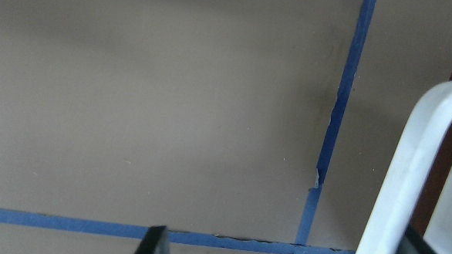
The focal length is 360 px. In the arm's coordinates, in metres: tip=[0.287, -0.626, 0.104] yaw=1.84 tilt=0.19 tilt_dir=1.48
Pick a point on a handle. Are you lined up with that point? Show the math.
Handle: at (405, 185)
Spot straight below the gripper: (240, 155)
Offset right in the image ≈ 0.043 m
Offset up in the image ≈ 0.030 m, ignoring height (the point only appears below the landing spot because of the viewpoint)
Image right, in the arm's axes = (cos(yaw), sin(yaw)) = (cos(1.84), sin(1.84)) = (-0.266, 0.964)
Image up, in the arm's axes = (-sin(yaw), cos(yaw)) = (-0.964, -0.266)
Move = offset right × image right + offset up × image up = 0.043 × (-0.266, 0.964) + 0.030 × (-0.964, -0.266) = (-0.040, 0.033) m
Goal = tip + move = (0.287, -0.626) + (-0.040, 0.033) = (0.247, -0.593) m
Length of the move = √((-0.040)² + 0.033²) = 0.052 m
Lined up (within 0.02 m)? 0.052 ≥ 0.02, so no
